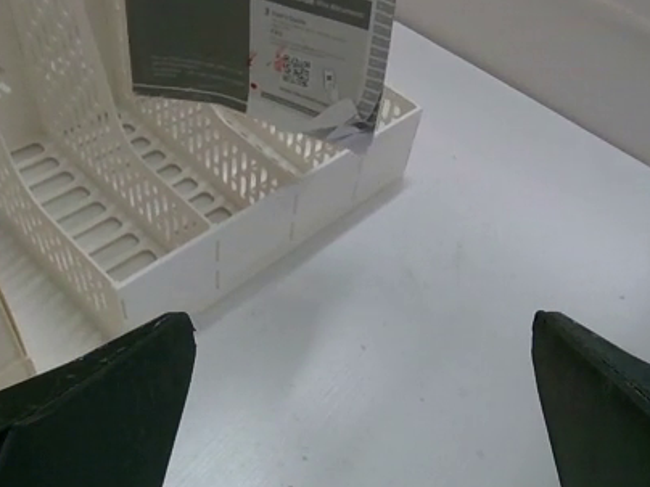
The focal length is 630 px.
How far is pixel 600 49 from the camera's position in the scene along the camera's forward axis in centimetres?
69.1

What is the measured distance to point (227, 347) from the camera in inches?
19.54

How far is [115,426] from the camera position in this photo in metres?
0.11

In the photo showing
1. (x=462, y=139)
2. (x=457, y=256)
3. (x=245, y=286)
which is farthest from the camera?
(x=462, y=139)

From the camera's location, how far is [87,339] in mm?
487

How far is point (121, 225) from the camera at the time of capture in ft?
1.82

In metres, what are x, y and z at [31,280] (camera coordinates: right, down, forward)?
(-0.230, 0.029, 0.514)

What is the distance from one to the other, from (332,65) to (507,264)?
0.940 ft

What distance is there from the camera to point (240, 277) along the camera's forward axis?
1.728ft

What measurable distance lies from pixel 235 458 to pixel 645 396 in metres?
0.39

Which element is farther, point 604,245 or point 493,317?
point 604,245

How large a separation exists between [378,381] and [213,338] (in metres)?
0.13

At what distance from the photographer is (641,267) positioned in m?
0.61

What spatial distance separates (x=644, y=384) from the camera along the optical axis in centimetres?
9.0

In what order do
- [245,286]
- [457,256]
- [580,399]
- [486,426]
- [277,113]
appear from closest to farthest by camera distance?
1. [580,399]
2. [277,113]
3. [486,426]
4. [245,286]
5. [457,256]

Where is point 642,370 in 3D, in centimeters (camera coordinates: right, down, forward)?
(5.1, 2.0, 9.6)

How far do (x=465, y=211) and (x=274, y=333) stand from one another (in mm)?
242

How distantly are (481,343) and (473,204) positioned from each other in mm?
167

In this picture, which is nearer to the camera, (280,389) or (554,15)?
(280,389)

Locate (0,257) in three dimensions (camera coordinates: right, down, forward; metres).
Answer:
(-0.257, 0.012, 0.524)

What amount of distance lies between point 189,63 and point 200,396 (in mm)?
237

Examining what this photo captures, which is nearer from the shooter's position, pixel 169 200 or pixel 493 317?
pixel 169 200

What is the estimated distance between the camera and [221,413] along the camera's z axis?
18.10 inches
